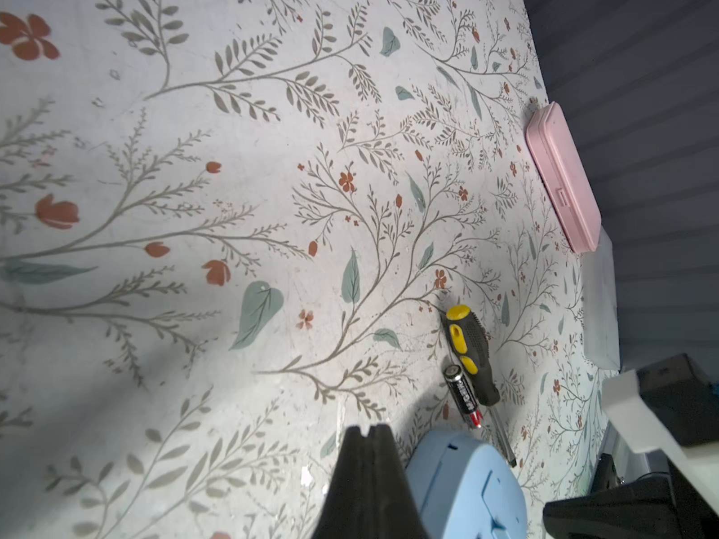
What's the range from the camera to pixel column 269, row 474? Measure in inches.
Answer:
Approximately 5.5 in.
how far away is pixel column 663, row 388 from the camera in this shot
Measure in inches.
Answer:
Maybe 5.7 in.
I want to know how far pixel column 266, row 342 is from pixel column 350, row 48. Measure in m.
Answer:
The distance is about 0.194 m.
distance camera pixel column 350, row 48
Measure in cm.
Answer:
Depth: 21.2 cm.
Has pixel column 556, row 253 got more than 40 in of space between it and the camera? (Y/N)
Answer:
N
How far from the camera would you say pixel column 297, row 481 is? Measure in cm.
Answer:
14.7 cm or so.
